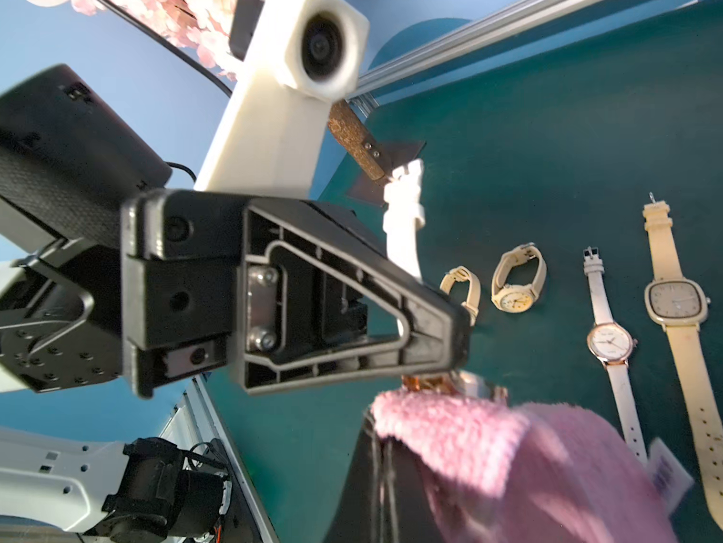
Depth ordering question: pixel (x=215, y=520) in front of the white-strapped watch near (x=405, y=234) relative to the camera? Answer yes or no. No.
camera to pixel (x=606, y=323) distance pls ~26.0 centimeters.
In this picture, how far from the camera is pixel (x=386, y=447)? ~8.6 centimeters.
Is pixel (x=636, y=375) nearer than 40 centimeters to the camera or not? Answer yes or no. Yes.
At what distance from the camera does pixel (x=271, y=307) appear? ~12.3 centimeters.
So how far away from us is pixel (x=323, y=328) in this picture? ~12.9 centimeters.
